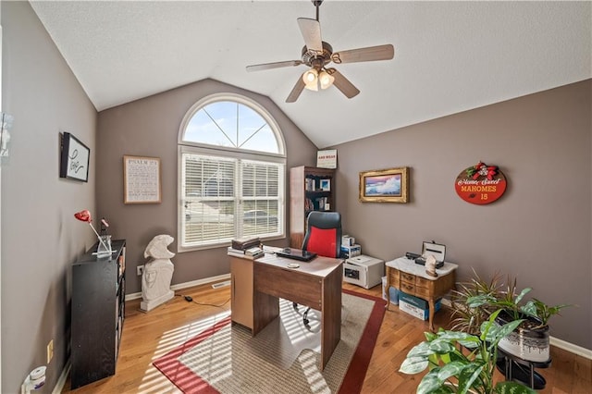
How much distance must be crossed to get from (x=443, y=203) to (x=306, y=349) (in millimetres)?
2343

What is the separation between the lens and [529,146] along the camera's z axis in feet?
7.48

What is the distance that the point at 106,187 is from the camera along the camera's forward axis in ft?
8.96

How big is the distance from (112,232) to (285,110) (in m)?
3.15

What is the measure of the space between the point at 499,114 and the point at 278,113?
121 inches

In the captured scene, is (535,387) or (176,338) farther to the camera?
(176,338)

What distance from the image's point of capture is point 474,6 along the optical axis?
1.76 metres

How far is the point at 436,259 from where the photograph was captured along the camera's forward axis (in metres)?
2.72

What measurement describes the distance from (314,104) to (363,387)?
3448mm

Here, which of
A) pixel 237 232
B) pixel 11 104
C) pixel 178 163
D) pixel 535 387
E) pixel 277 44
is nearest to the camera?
pixel 11 104

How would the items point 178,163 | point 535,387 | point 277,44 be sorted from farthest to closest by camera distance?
point 178,163 → point 277,44 → point 535,387

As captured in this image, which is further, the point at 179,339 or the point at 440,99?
the point at 440,99

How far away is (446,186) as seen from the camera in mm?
2877

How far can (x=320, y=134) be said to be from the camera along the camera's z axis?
4293 millimetres

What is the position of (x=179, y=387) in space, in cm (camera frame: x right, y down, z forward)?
(-82, 134, 162)

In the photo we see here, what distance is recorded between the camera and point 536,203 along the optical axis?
223cm

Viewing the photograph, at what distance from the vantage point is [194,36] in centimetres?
206

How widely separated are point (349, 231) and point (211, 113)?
3.02 metres

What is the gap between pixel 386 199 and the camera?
3.50 m

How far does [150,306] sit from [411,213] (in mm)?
3521

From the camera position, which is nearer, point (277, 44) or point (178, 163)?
point (277, 44)

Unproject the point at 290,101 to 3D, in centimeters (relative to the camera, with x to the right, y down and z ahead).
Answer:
(-5, -101, 243)

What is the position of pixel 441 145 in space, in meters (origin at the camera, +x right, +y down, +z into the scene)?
(1.85, -0.65, 2.92)
